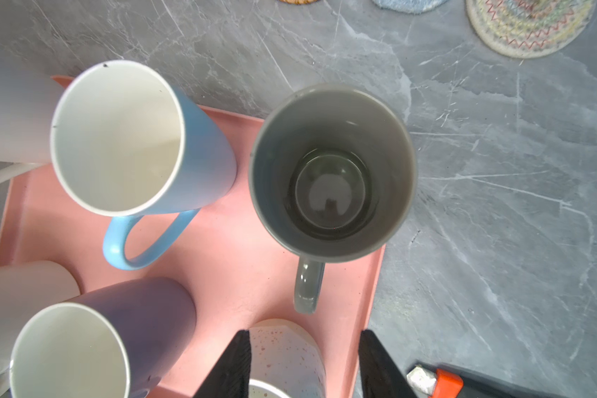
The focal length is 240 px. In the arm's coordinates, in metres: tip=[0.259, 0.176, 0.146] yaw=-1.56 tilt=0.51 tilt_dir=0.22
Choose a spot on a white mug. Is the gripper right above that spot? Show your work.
White mug: at (31, 282)
Where the gripper would land: (313, 307)
Error right in the picture ≈ -0.253 m
Error up in the picture ≈ -0.009 m (measured in the arm's xy plane; from this camera angle, the point appears above the landing spot)
Picture right, in the arm's axes = (cos(yaw), sin(yaw)) = (cos(-1.56), sin(-1.56)) = (0.011, -1.000)
Picture up, in the arm's axes = (-sin(yaw), cos(yaw)) = (1.000, 0.011)
Move = error right * picture right + error up * picture up = -0.253 * (0.011, -1.000) + (-0.009) * (1.000, 0.011) = (-0.012, 0.253) m
Target = tip + move = (0.259, 0.176) + (-0.012, 0.253) = (0.247, 0.429) m
Distance to move = sqrt((-0.012)^2 + 0.253^2) = 0.253 m
Lined up (within 0.02 m)? 0.253 >= 0.02, so no
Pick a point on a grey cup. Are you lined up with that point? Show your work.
Grey cup: at (332, 173)
Where the gripper would land: (313, 307)
Error right in the picture ≈ 0.010 m
Error up in the picture ≈ 0.083 m
Picture right, in the arm's axes = (cos(yaw), sin(yaw)) = (cos(-1.56), sin(-1.56)) = (0.011, -1.000)
Picture up, in the arm's axes = (-sin(yaw), cos(yaw)) = (1.000, 0.011)
Move = error right * picture right + error up * picture up = 0.010 * (0.011, -1.000) + 0.083 * (1.000, 0.011) = (0.083, -0.009) m
Target = tip + move = (0.259, 0.176) + (0.083, -0.009) = (0.342, 0.167) m
Distance to move = sqrt(0.083^2 + (-0.009)^2) = 0.083 m
Lined up (within 0.02 m)? 0.083 >= 0.02, so no
